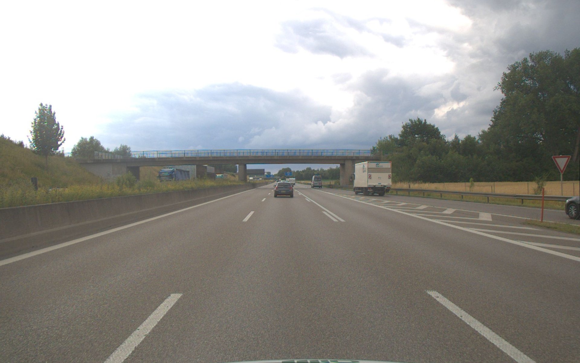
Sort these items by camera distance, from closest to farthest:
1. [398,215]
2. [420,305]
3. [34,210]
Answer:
[420,305], [34,210], [398,215]

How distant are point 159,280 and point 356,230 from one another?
8732 mm

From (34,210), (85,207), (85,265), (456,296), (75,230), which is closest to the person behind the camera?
(456,296)

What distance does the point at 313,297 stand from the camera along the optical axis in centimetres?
647

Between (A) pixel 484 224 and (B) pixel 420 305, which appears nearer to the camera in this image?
(B) pixel 420 305

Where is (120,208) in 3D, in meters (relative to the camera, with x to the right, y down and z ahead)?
(-6.19, 1.02, 17.33)

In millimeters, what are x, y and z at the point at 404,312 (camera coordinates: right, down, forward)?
(1306, 1521, 5814)

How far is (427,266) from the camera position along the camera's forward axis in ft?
28.9

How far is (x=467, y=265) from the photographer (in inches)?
347

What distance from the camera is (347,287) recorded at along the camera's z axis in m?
7.02

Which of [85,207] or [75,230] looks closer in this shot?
[75,230]

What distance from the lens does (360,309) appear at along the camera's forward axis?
19.5 ft

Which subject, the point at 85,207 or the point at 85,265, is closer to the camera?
the point at 85,265

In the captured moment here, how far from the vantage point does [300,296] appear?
254 inches

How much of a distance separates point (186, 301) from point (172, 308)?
0.36m

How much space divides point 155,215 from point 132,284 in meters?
14.5

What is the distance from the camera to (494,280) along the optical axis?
25.1 feet

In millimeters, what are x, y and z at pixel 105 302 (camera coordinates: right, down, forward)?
(-2400, 1494, 6188)

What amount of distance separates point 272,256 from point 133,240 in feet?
15.0

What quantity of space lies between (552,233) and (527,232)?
0.67 metres

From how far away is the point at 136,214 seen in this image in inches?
747

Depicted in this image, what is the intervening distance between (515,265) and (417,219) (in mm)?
10973

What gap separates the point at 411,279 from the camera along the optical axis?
7.61 metres
